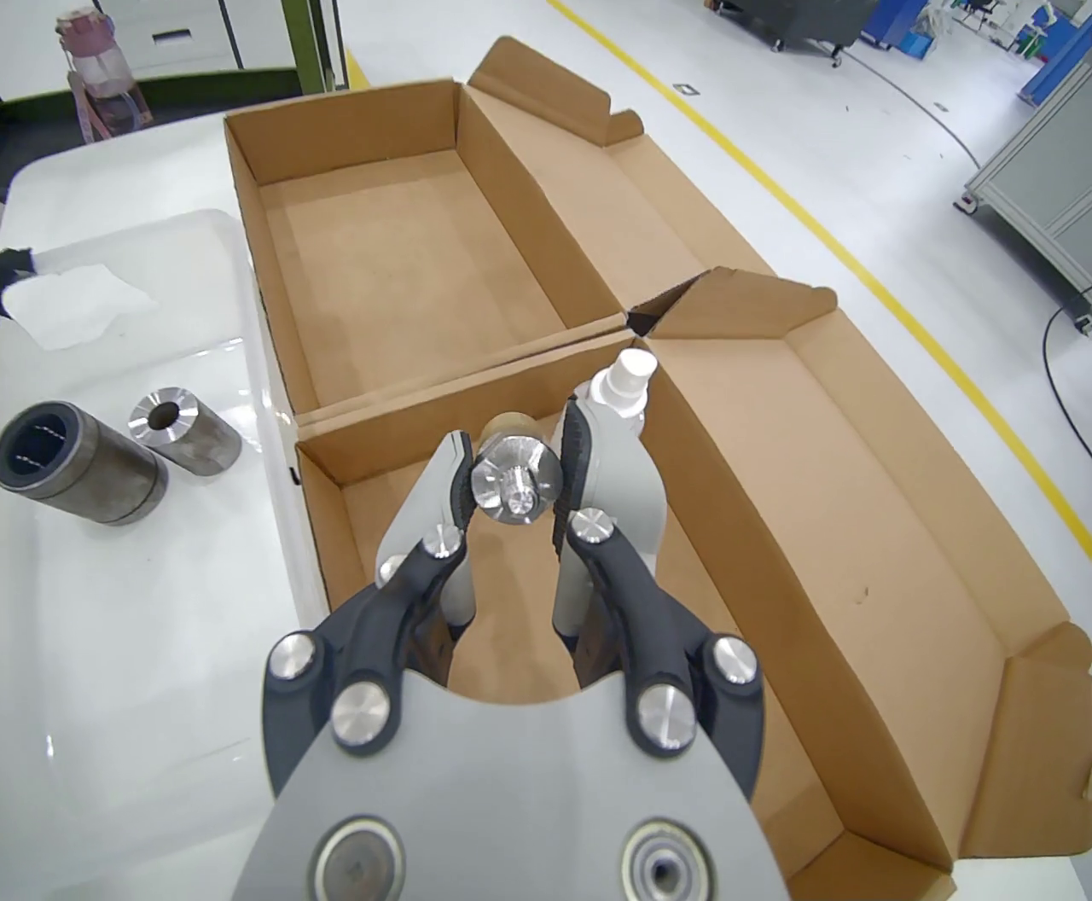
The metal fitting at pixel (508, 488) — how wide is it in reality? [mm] 25 mm
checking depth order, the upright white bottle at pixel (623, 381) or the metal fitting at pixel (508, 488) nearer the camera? the metal fitting
